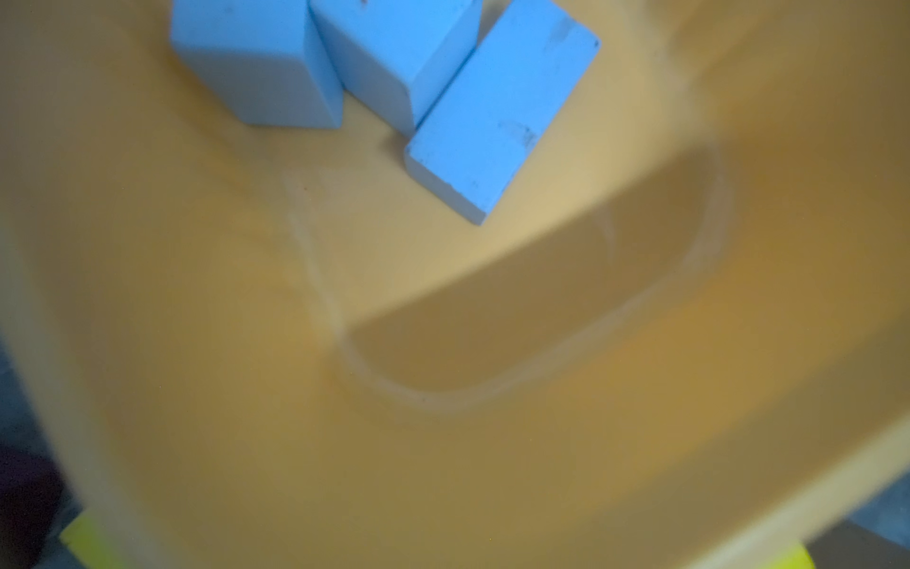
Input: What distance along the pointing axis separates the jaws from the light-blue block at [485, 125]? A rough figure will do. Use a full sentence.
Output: The gripper's remaining advance to be level with the light-blue block at [485, 125] is 4 centimetres.
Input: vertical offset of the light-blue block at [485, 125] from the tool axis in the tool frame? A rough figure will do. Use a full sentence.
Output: The up/down move of the end effector in its own frame that lines it up with the light-blue block at [485, 125] is 9 centimetres up.
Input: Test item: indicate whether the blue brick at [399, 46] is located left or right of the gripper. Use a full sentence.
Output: To bring the tool in line with the blue brick at [399, 46], nudge it left.
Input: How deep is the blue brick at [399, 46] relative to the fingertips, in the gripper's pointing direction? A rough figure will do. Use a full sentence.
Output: The along-axis distance from the fingertips to the blue brick at [399, 46] works out to 3 centimetres.
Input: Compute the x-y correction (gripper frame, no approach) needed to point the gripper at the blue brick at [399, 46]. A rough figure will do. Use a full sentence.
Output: The sideways and vertical offset from the gripper's axis to the blue brick at [399, 46] is 1 centimetre left and 10 centimetres up.
